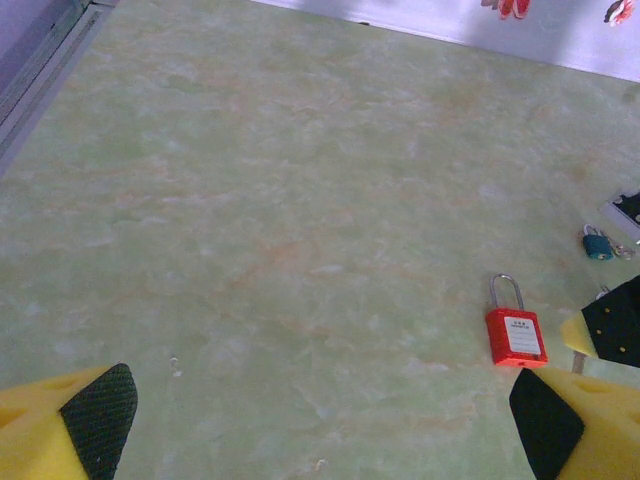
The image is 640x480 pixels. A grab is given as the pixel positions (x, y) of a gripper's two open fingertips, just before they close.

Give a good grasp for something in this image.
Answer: [[465, 332], [556, 347]]

